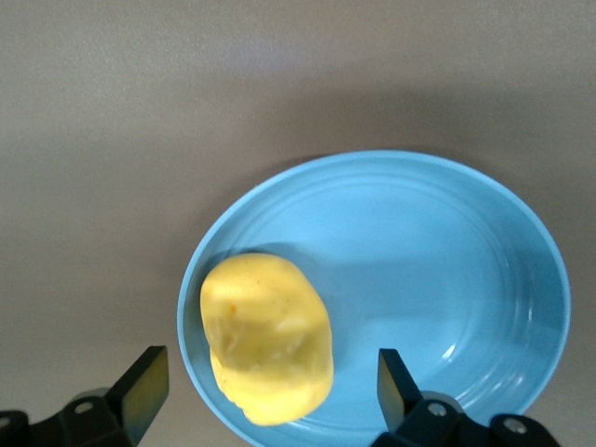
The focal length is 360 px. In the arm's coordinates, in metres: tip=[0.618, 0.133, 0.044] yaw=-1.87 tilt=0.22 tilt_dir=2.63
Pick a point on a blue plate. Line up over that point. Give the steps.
Blue plate: at (429, 263)
Spot straight below the gripper: (276, 356)
Error right in the image ≈ 0.078 m
Error up in the image ≈ 0.028 m
Image right, in the arm's axes = (cos(yaw), sin(yaw)) = (cos(-1.87), sin(-1.87)) = (-0.295, -0.956)
Image up, in the arm's axes = (-sin(yaw), cos(yaw)) = (0.956, -0.295)
Move = error right × image right + error up × image up = 0.078 × (-0.295, -0.956) + 0.028 × (0.956, -0.295) = (0.004, -0.083) m
Target = tip + move = (0.618, 0.133) + (0.004, -0.083) = (0.622, 0.050) m
Length of the move = √(0.004² + (-0.083)²) = 0.083 m
Lined up to begin with (within 0.02 m)? 0.083 ≥ 0.02, so no
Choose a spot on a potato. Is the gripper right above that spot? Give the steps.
Potato: at (264, 314)
Spot straight below the gripper: (276, 356)
Error right in the image ≈ -0.004 m
Error up in the image ≈ 0.024 m
Image right, in the arm's axes = (cos(yaw), sin(yaw)) = (cos(-1.87), sin(-1.87)) = (-0.295, -0.956)
Image up, in the arm's axes = (-sin(yaw), cos(yaw)) = (0.956, -0.295)
Move = error right × image right + error up × image up = -0.004 × (-0.295, -0.956) + 0.024 × (0.956, -0.295) = (0.024, -0.003) m
Target = tip + move = (0.618, 0.133) + (0.024, -0.003) = (0.642, 0.130) m
Length of the move = √(0.024² + (-0.003)²) = 0.024 m
Lined up (within 0.02 m)? 0.024 ≥ 0.02, so no
